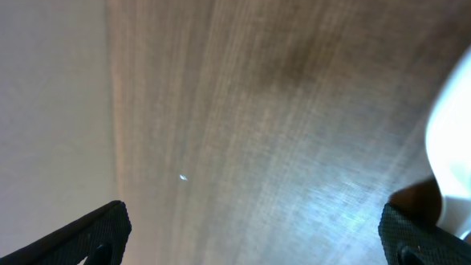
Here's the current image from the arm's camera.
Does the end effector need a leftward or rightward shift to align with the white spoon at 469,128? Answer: right
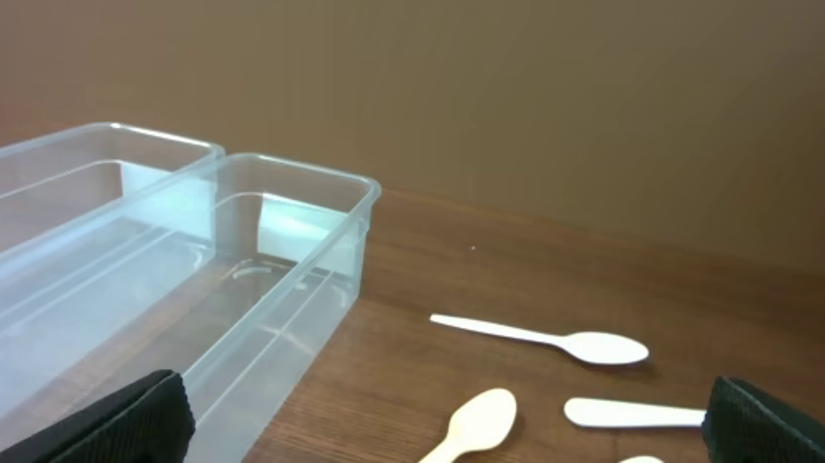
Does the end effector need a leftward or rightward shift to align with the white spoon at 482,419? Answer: right
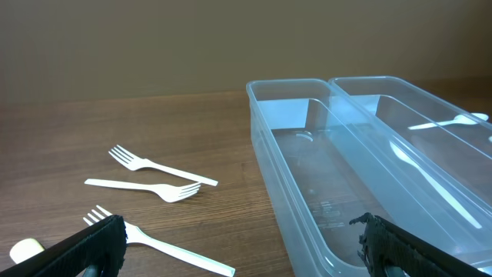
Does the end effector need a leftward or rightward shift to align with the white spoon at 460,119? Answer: right
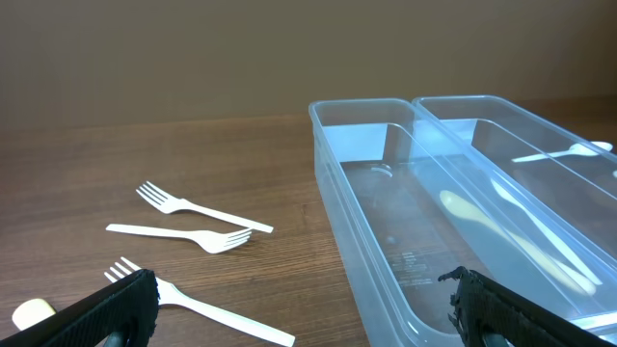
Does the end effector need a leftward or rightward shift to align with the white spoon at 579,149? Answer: right
